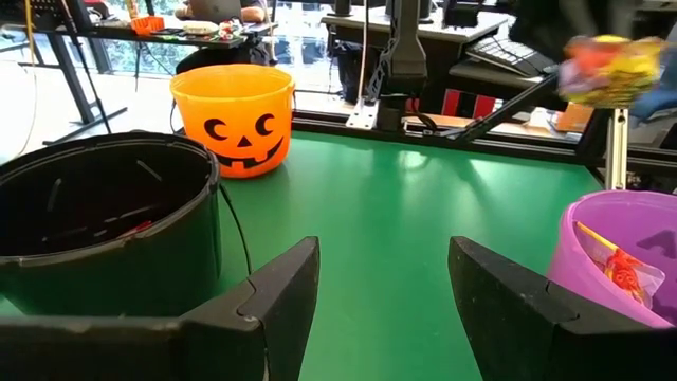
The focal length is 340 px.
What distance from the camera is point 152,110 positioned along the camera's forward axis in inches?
116.22

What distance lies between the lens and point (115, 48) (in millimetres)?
3389

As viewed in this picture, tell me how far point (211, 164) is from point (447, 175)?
384 millimetres

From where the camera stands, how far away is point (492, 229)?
448 mm

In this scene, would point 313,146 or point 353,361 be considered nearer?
point 353,361

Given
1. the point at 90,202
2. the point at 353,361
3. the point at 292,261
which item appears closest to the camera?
the point at 292,261

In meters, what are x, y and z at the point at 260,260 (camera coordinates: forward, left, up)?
(0.382, 0.090, -0.075)

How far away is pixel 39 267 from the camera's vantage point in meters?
0.192

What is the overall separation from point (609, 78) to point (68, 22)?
244.3cm

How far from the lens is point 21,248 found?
27.4cm

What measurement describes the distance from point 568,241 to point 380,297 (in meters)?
0.179

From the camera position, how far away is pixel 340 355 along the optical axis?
0.965 feet

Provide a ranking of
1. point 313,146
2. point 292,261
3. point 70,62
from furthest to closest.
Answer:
point 70,62 → point 313,146 → point 292,261

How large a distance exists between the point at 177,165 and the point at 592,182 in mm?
622

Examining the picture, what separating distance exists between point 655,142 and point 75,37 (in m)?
3.424

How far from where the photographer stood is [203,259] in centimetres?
28.2

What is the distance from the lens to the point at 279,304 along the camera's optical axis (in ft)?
0.217

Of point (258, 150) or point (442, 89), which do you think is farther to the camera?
point (442, 89)

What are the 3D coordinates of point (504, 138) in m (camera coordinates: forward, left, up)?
(0.659, -0.314, 0.108)

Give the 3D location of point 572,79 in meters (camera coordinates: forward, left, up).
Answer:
(0.231, -0.158, 0.078)

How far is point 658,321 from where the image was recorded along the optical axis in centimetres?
17.9

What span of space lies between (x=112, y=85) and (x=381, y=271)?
4013 millimetres

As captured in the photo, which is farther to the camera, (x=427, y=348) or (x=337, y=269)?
(x=337, y=269)
